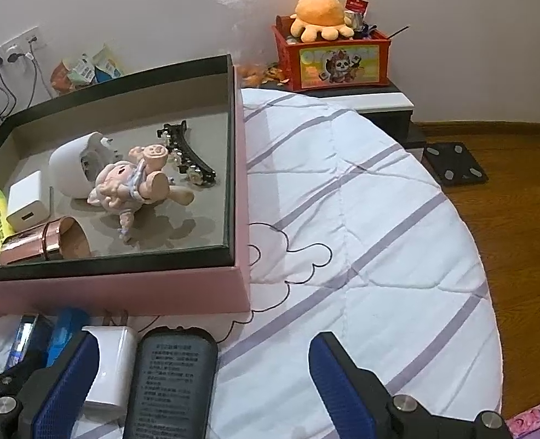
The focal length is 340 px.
[request] The point at 43,399 is how far from the camera? Answer in a sentence.
[reply] From the look of it, the point at 43,399 is 0.061 metres from the camera.
[request] Is the point at 268,48 further back in the scene than the point at 143,217? Answer yes or no.
[reply] Yes
[request] Which of the point at 151,240 and the point at 172,305 is at the greater distance from the camera? Answer in a sentence.
[reply] Of the point at 151,240 and the point at 172,305, the one with the larger depth is the point at 151,240.
[request] Tell me the distance between the camera and the point at 194,217. Answer in a sentence.
[reply] The point at 194,217 lies at roughly 0.239 metres from the camera.
[request] Range to the point at 93,409? Answer in a sentence.
[reply] The image puts the point at 93,409 at a depth of 0.151 metres.
[request] distance between the point at 151,240 and the point at 43,399? Answer in a sentence.
[reply] distance from the point at 151,240 to the point at 43,399 is roughly 0.172 metres
